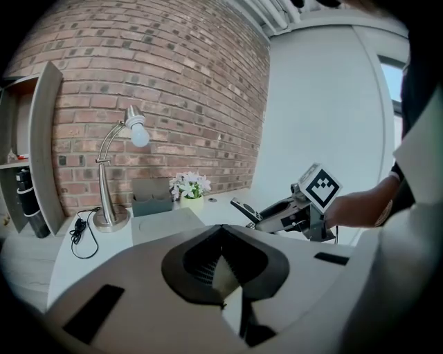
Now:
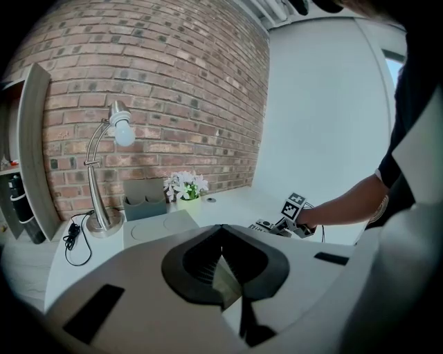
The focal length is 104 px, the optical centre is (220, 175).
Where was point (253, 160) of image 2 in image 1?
[252, 163]
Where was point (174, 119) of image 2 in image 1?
[180, 123]
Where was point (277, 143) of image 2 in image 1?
[275, 147]
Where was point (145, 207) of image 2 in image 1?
[152, 204]
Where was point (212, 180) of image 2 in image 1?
[213, 181]
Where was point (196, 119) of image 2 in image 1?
[200, 124]
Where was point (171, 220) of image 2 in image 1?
[176, 217]
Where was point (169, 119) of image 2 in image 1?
[176, 123]
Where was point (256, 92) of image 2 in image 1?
[256, 99]
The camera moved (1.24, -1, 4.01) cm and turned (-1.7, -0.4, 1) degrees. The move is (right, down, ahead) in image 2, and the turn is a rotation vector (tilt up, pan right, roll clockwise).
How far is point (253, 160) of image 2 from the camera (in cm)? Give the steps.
In image 1: (252, 163)
Lens distortion: small
With the camera's turn undone = (252, 163) rotated by (1.7, 0.4, -1) degrees = (253, 159)
Shift in y = 159 - 160 = -1 px, too small to triangulate
Depth ≈ 95.0 cm
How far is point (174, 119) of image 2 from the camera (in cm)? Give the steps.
In image 1: (180, 123)
Lens distortion: too large to triangulate
Depth ≈ 42.4 cm
